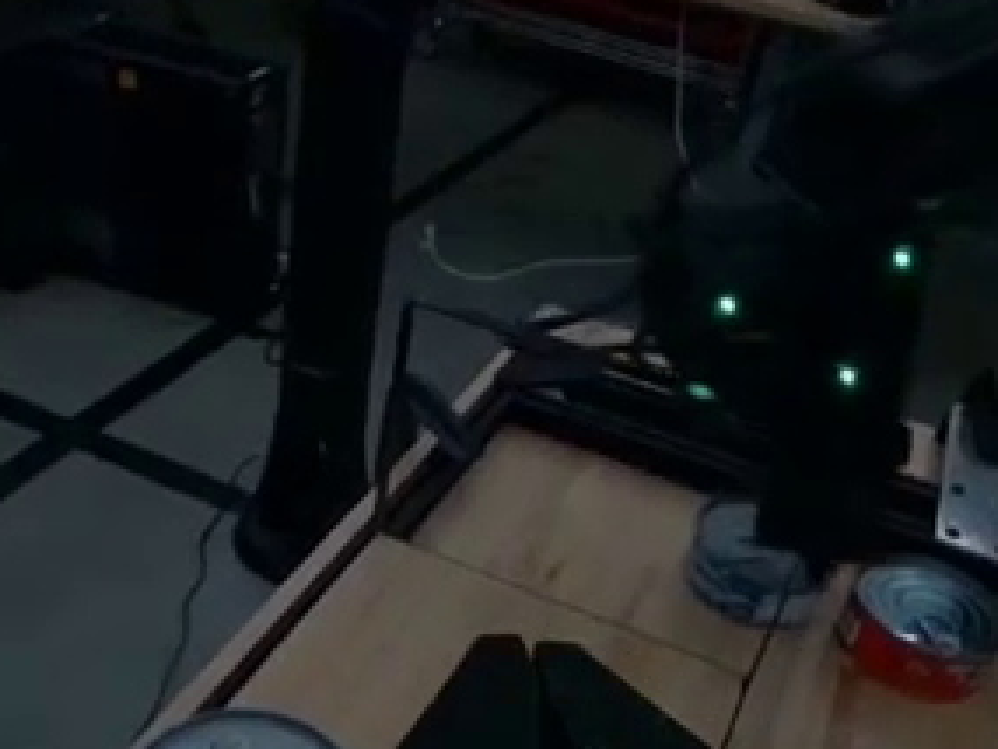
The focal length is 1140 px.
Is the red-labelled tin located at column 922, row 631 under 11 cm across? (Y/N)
Y
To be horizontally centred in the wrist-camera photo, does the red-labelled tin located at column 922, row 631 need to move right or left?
left
